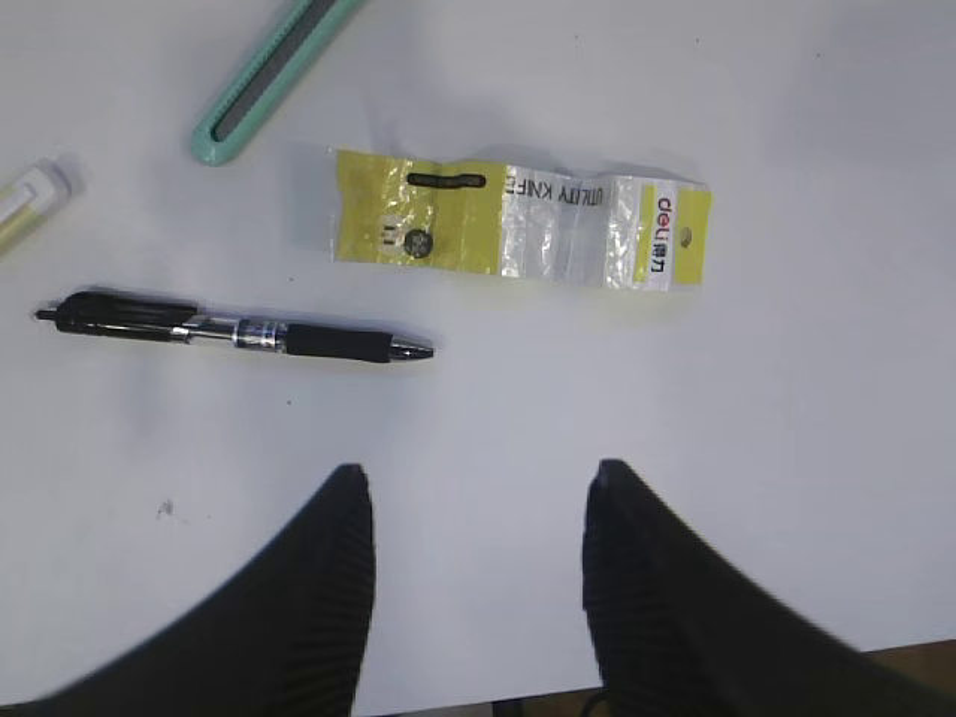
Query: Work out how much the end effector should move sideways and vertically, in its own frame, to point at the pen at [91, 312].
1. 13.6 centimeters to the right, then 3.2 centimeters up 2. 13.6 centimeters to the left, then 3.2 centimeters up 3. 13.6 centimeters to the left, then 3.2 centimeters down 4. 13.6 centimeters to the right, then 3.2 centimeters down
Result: 3. 13.6 centimeters to the left, then 3.2 centimeters down
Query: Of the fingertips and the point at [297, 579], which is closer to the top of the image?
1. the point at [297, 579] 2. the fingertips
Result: 2. the fingertips
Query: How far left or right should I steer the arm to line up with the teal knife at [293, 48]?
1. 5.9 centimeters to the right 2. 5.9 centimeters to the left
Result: 2. 5.9 centimeters to the left
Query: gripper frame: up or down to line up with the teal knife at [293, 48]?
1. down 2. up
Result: 2. up
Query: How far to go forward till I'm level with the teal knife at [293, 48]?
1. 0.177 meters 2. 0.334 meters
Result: 1. 0.177 meters
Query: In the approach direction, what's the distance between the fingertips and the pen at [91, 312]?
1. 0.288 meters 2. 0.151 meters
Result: 2. 0.151 meters
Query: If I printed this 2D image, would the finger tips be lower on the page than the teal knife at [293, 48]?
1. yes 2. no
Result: 1. yes
